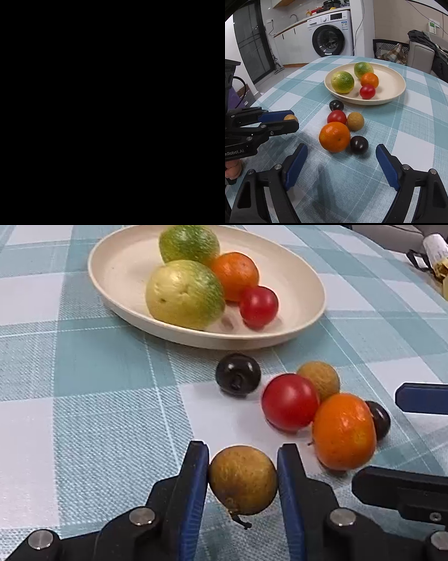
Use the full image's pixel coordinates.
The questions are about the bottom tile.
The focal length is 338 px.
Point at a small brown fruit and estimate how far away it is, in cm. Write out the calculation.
Pixel: (242, 480)
Edge pixels: (220, 503), (266, 454)
Size in the image = sqrt((266 - 220)**2 + (503 - 454)**2) = 67 px
Physical size ~ 2.5 cm
Depth = focal length * physical size / size in the image = 338 * 2.5 / 67 = 12.6 cm
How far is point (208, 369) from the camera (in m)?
0.27
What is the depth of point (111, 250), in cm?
33.4
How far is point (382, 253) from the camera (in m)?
0.64
